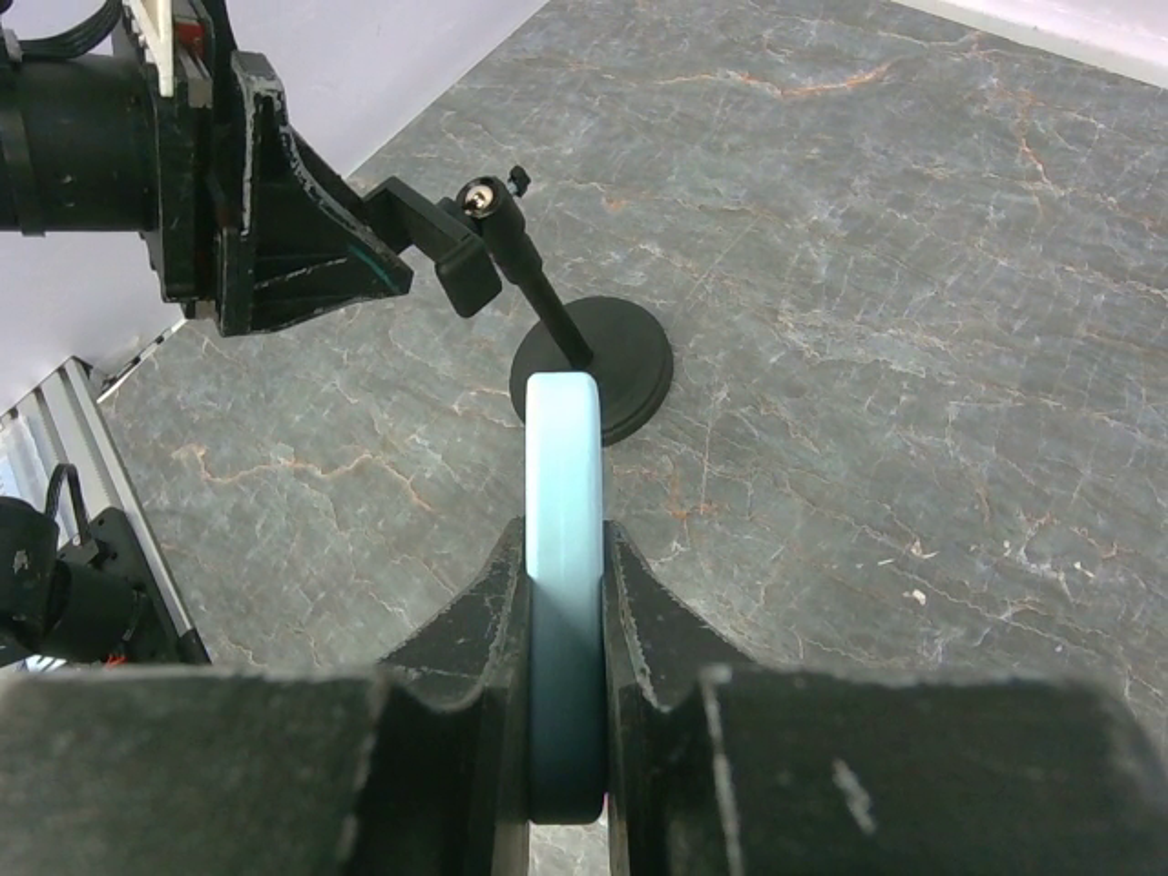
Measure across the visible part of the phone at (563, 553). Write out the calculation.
Physical size ≈ 6.7 cm
Endpoints: (561, 372), (568, 821)
Size in the image = √((568 − 561)² + (821 − 372)²) = 449 px
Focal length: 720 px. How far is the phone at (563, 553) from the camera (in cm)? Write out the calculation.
Depth = focal length × physical size ÷ size in the image = 720 × 6.7 ÷ 449 = 10.7 cm
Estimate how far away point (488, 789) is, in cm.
5.6
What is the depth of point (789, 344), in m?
0.448
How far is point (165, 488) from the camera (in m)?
0.573
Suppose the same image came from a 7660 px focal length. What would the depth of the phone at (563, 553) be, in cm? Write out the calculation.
Depth = focal length × physical size ÷ size in the image = 7660 × 6.7 ÷ 449 = 114.3 cm
